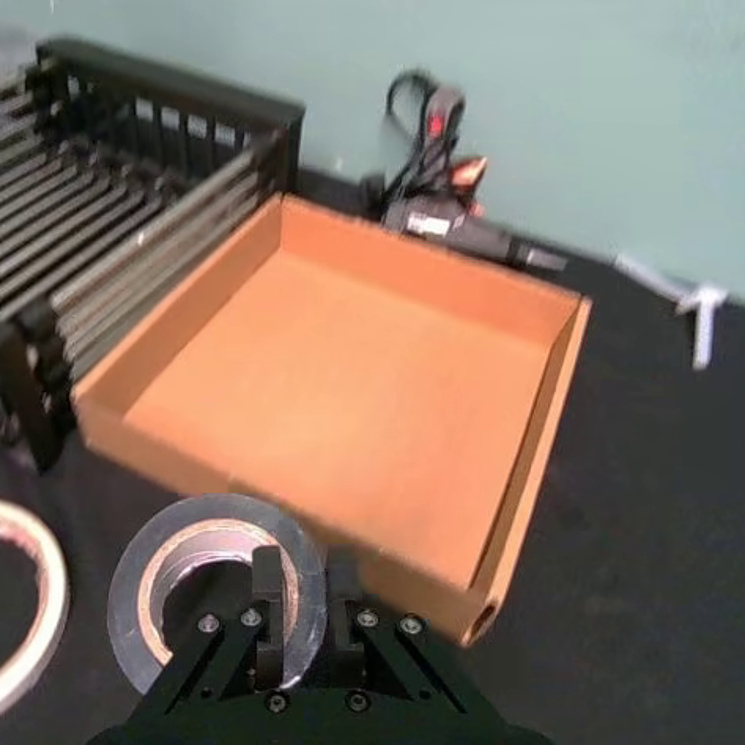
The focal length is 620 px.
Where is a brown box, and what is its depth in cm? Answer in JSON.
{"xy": [358, 375], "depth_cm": 34.8}
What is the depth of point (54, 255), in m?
0.391
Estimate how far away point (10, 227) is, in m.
0.412
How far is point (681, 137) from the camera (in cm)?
37.1
